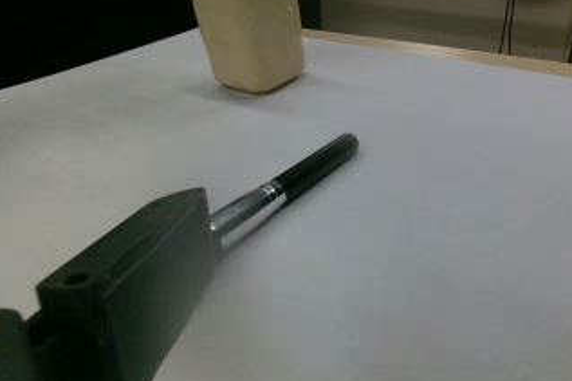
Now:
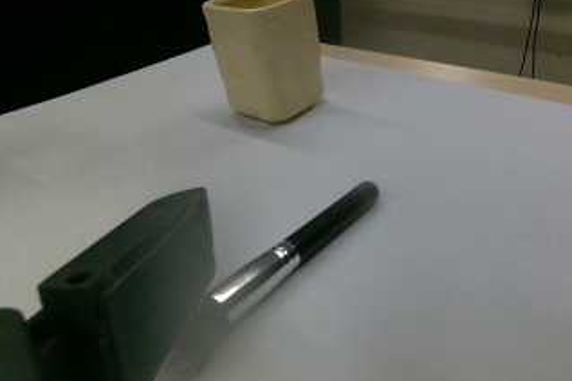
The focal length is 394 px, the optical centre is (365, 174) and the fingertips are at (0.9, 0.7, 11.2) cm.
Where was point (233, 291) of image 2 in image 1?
[225, 220]
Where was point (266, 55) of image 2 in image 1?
[249, 25]
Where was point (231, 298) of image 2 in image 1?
[224, 227]
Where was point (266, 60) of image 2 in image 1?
[249, 30]
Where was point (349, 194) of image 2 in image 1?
[331, 143]
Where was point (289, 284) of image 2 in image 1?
[277, 219]
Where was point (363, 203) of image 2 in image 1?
[344, 152]
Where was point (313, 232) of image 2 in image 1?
[297, 174]
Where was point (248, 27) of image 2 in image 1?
out of view
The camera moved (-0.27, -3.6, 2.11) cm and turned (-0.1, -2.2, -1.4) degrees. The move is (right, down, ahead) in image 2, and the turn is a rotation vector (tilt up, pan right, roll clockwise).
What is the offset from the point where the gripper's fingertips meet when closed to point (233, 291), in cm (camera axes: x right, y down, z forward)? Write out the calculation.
Match in image 1: (225, 220)
Lens distortion: small
Without the rotation = (225, 220) rotated by (0.1, 2.2, 1.4) degrees = (241, 216)
Parallax in y = 216 - 291 = -75 px
Pixels from centre = 216 - 174 = 42 px
Depth = (focal length × move down - pixels from centre × move ahead) / parallax = (394 × (-3.6) - 42 × 2.11) / (-75) = (-1418.4 - 88.62) / (-75) = -1507.02 / (-75) = 20.1 cm
Right of the camera = (x - centre x) × depth / focal length = (233 - 365) × 20.1 / 394 = -6.7 cm
Down from the camera = (y - centre y) × depth / focal length = (291 - 174) × 20.1 / 394 = 6.0 cm
Offset = (right, down, depth) - fingertips = (-6.7, 6.0, 20.1) - (0.9, 0.7, 11.2) = (-7.6, 5.3, 8.9) cm
Between the fingers? no
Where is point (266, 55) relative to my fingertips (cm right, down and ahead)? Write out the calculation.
Match in image 1: (249, 25)
Lens distortion: small
Without the rotation = (249, 25) rotated by (0.1, 2.2, 1.4) degrees = (269, 23)
Parallax in y = 23 - 55 = -32 px
Pixels from centre = 23 - 174 = -151 px
Depth = (focal length × move down - pixels from centre × move ahead) / parallax = (394 × (-3.6) - (-151) × 2.11) / (-32) = (-1418.4 - (-318.61)) / (-32) = -1099.79 / (-32) = 34.4 cm
Right of the camera = (x - centre x) × depth / focal length = (266 - 365) × 34.4 / 394 = -8.6 cm
Down from the camera = (y - centre y) × depth / focal length = (55 - 174) × 34.4 / 394 = -10.4 cm
Offset = (right, down, depth) - fingertips = (-8.6, -10.4, 34.4) - (0.9, 0.7, 11.2) = (-9.5, -11.1, 23.2) cm
Between the fingers? no
